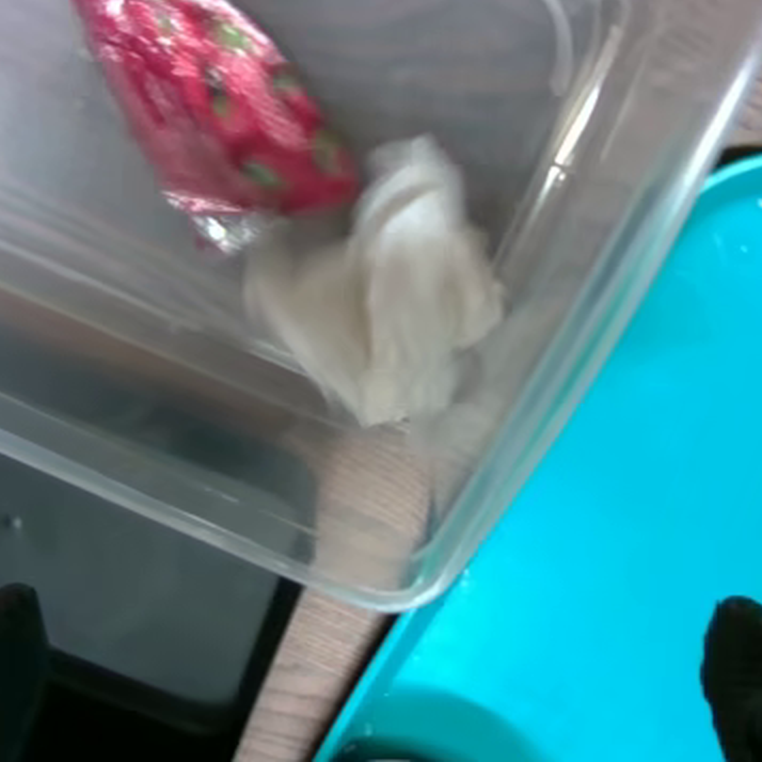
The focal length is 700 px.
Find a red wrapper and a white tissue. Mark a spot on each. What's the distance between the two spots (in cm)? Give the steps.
Red wrapper: pixel (227, 120), depth ≈ 21.8 cm
White tissue: pixel (372, 306), depth ≈ 22.9 cm
Offset in the image plane ≈ 7.3 cm
Depth offset = 22.9 - 21.8 = 1.1 cm
Total distance = √(offset in the image plane² + depth offset²) = √(7.3² + 1.1²) = 7.4 cm
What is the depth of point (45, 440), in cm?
18.3
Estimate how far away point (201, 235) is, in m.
0.25
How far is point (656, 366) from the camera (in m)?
0.25
